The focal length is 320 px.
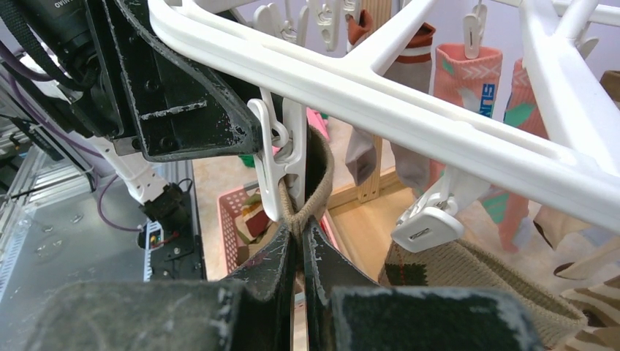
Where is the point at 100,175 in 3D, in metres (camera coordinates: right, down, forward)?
(-0.641, -0.006, 0.958)

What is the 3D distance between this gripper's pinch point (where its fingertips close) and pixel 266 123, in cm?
5.0

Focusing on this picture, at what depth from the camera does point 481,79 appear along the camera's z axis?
1.036ft

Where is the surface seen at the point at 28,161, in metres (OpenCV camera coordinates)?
(-0.981, -0.055, 1.089)

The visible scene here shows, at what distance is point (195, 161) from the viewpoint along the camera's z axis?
93.5 cm

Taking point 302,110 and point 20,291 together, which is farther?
point 20,291

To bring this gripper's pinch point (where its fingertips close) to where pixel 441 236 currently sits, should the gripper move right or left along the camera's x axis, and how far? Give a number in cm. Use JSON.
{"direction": "right", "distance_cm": 6.0}

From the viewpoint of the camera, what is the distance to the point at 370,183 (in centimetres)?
69.2

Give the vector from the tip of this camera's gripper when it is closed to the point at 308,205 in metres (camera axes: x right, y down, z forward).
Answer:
(0.003, -0.009, -0.015)

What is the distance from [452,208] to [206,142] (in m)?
0.113

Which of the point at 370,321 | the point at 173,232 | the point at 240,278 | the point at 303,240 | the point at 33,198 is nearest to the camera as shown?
the point at 370,321

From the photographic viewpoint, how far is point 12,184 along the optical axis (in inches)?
39.83

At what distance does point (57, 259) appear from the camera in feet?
2.524

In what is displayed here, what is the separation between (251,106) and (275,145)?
1.9 centimetres

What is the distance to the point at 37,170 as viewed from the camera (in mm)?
1042

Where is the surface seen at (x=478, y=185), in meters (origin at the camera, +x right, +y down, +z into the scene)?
(0.063, 0.003, 0.117)

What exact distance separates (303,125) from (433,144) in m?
0.055

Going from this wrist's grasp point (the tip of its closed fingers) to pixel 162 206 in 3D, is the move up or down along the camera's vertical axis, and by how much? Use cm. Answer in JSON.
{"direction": "down", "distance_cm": 4.2}

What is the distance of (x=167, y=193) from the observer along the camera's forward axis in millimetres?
680

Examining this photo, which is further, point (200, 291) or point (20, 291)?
point (20, 291)

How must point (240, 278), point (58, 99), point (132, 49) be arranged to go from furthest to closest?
1. point (58, 99)
2. point (132, 49)
3. point (240, 278)

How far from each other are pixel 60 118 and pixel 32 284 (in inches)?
20.73

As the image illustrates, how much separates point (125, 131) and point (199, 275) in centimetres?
57.3

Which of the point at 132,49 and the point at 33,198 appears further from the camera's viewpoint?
the point at 33,198

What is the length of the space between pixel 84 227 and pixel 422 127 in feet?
3.183

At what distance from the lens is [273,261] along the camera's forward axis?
0.295 feet

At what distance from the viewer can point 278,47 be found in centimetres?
11.9
